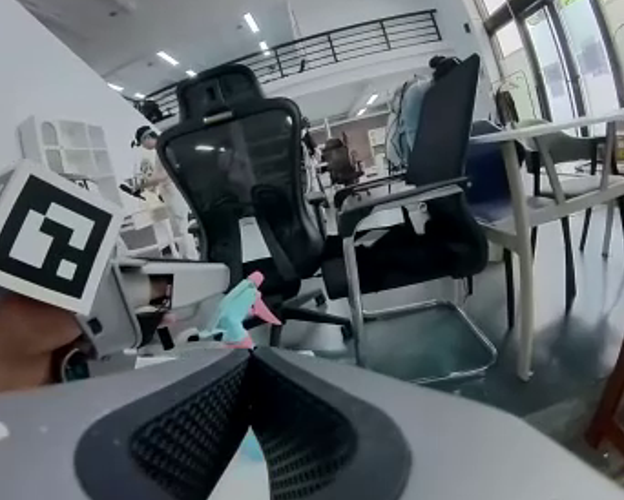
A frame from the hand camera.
What is the depth value of the spot at <84, 181>, in metres? No need to be exact. Reply in plain English. From the lens, the spot at <84, 181> is about 1.09 m away.
What is the depth value of the spot at <221, 132>, in metres? No need to be exact. Reply in plain English. From the lens, the spot at <221, 132> is about 0.79 m away.
What is the depth value of the spot at <57, 360>, in metres? No need to be exact. Reply in plain English. From the lens, the spot at <57, 360> is about 0.12 m away.
What is the depth value of the spot at <373, 93>, in metres? No need to be exact. Reply in plain English. From the lens, the spot at <373, 93> is about 5.32 m away.
